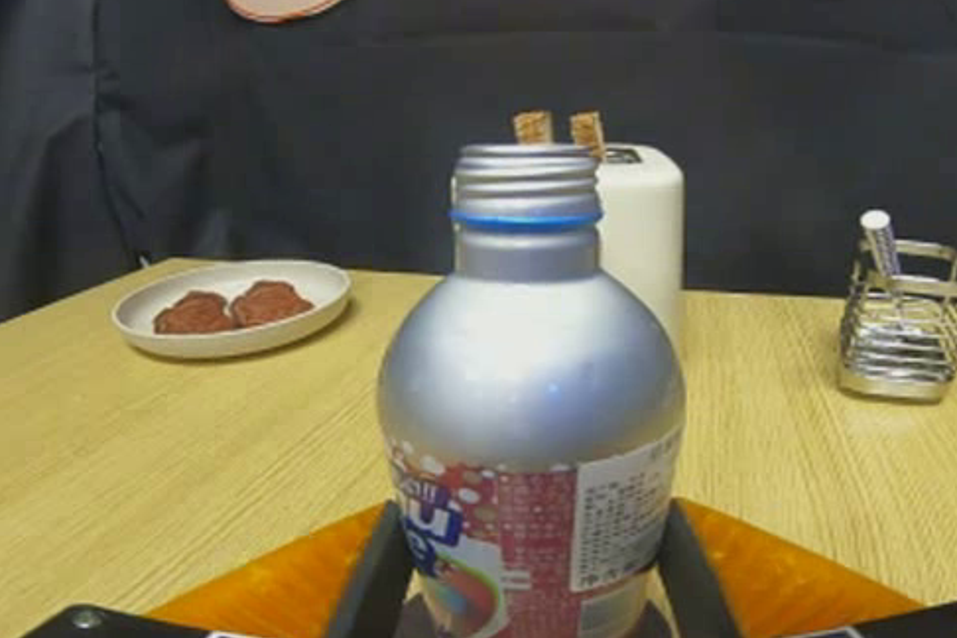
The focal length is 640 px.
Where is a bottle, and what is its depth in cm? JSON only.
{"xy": [528, 382], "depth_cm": 10.8}
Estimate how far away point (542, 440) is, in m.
0.106
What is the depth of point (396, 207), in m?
0.725
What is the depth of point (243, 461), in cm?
29.6
